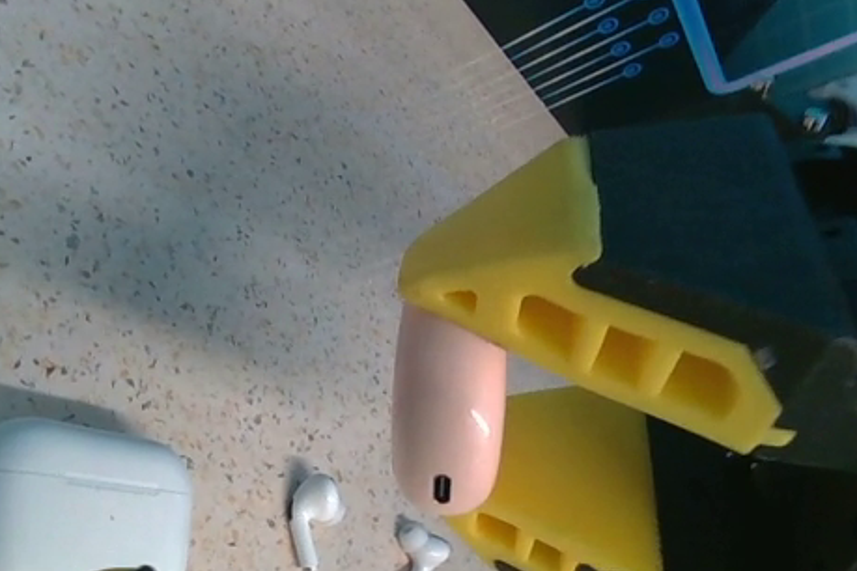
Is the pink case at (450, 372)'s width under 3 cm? yes
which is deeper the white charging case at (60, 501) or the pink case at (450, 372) white charging case
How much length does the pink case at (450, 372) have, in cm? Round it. 4
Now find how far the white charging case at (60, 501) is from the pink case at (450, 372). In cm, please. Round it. 9
